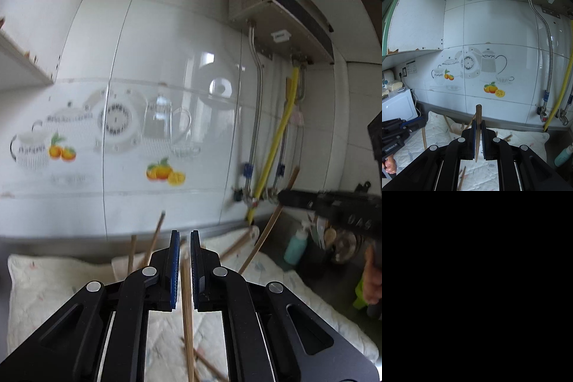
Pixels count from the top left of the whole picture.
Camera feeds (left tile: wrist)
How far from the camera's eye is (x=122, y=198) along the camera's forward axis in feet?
1.306

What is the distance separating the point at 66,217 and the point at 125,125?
0.827 ft

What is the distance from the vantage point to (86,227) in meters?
0.378

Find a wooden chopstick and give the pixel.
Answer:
(187,308)

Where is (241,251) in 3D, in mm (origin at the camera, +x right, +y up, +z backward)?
(177, -210, -586)

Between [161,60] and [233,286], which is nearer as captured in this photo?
[233,286]

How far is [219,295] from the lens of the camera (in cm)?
6.4

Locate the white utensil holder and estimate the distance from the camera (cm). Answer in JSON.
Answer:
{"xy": [122, 266], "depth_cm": 29.7}

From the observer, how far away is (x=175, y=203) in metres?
0.465

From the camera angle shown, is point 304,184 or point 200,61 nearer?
point 200,61

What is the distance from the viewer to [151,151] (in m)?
0.394

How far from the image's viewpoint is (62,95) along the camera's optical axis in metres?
0.262

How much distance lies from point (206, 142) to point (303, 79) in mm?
417

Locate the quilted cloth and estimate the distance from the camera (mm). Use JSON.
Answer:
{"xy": [46, 282], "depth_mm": 304}

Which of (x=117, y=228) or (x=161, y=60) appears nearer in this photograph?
(x=161, y=60)

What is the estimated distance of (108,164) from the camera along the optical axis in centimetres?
36.0

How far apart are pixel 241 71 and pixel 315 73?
354 millimetres

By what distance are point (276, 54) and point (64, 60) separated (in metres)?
0.640

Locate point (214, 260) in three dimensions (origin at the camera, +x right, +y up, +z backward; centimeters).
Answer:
(1.2, -3.5, -8.6)

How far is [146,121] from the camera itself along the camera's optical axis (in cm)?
36.7
